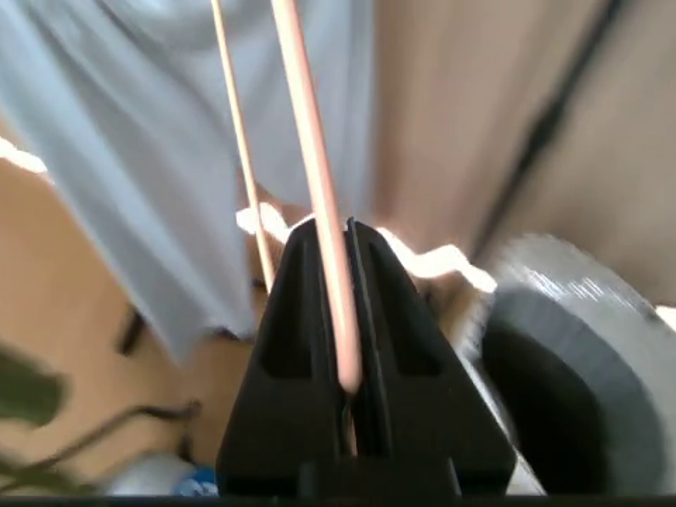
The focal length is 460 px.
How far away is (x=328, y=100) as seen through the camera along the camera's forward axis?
26.35 inches

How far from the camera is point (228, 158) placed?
642 mm

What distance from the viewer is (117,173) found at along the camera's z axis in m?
0.516

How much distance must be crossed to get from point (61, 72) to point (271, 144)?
1.105ft

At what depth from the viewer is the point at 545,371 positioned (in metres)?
0.991

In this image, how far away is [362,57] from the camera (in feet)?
2.120

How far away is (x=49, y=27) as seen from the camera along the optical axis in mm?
376

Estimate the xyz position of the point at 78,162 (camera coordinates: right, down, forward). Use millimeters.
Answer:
(-296, -103, 497)

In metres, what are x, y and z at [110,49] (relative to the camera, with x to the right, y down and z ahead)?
(-0.218, -0.195, 0.420)

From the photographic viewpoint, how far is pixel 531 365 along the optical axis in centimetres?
99.9

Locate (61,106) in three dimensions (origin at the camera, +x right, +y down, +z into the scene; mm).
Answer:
(-274, -146, 429)

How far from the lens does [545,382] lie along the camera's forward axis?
0.986 m

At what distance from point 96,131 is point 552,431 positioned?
3.213ft

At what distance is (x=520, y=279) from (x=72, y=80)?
30.60 inches

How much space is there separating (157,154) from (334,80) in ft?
0.889

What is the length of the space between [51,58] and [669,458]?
3.133 ft

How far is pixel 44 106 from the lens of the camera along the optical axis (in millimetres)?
427

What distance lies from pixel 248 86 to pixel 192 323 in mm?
506
